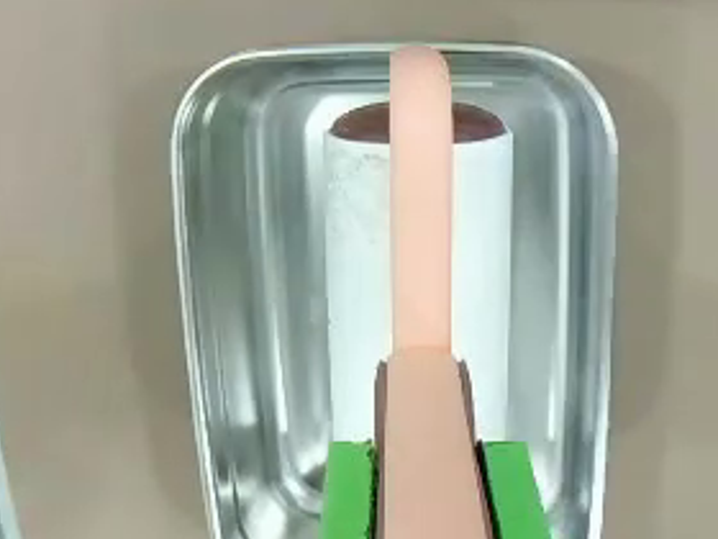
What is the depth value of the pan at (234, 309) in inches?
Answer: Roughly 12.2 inches from the viewpoint.
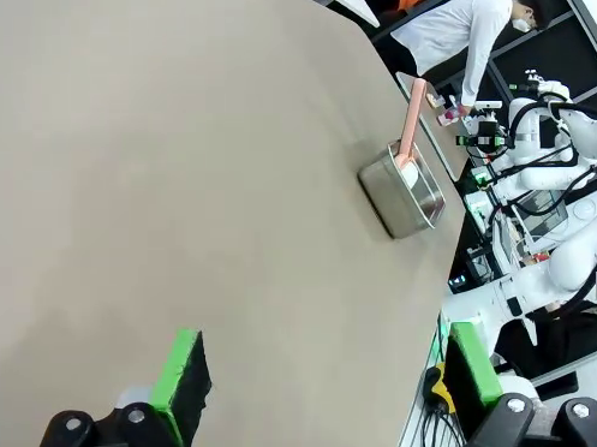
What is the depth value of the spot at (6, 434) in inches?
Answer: Roughly 5.3 inches from the viewpoint.
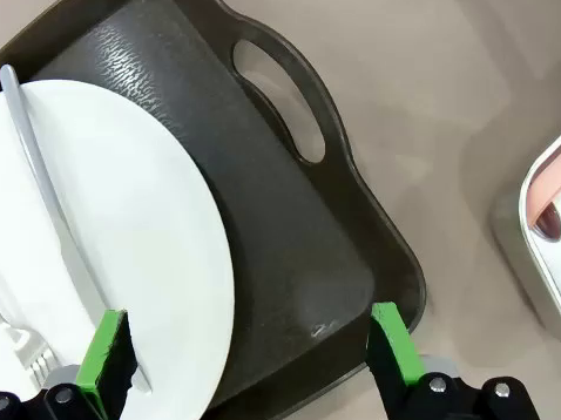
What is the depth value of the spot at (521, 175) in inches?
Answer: Roughly 9.5 inches from the viewpoint.
